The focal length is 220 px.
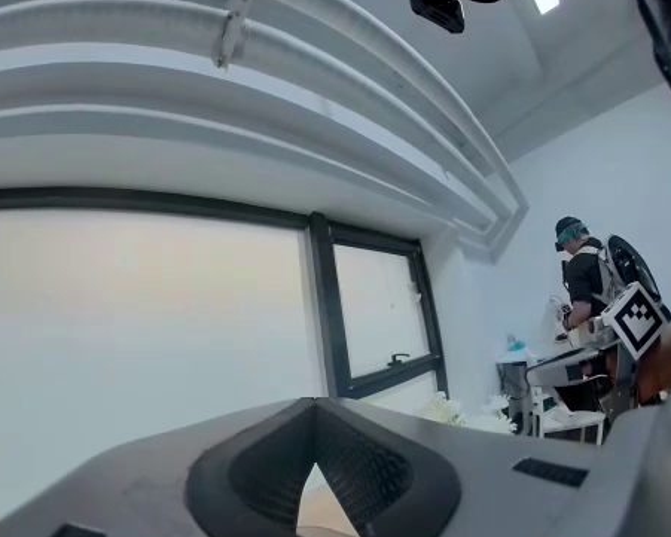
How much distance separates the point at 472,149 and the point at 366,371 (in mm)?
2830

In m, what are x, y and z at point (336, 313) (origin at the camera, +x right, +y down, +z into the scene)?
(0.009, 0.206, 1.026)

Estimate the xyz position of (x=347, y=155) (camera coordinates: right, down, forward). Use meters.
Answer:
(0.067, -0.562, 1.073)

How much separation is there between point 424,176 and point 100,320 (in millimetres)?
1723

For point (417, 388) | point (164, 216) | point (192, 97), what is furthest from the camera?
point (417, 388)

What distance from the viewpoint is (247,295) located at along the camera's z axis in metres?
0.875

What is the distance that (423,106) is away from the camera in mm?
1909

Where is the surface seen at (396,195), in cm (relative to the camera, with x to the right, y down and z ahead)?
(32.5, -38.7, 117.3)

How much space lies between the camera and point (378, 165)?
3.890 ft

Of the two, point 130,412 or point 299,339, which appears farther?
point 299,339

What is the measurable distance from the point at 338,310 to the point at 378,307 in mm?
331

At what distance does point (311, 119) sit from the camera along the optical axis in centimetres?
85.2

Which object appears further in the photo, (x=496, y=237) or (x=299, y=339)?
(x=496, y=237)

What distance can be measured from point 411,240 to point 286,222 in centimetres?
99.3

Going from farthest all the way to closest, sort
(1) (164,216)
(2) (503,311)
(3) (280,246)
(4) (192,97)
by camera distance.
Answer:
(2) (503,311)
(3) (280,246)
(1) (164,216)
(4) (192,97)

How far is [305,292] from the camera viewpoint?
1.054 m

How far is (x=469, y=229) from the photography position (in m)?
1.948

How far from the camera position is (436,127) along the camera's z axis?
2195 millimetres

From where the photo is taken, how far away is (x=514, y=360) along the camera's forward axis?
4.421 feet

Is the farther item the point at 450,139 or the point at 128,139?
the point at 450,139

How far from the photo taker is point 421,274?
5.247ft

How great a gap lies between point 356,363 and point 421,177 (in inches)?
45.06

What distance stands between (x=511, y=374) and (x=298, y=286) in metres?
1.735
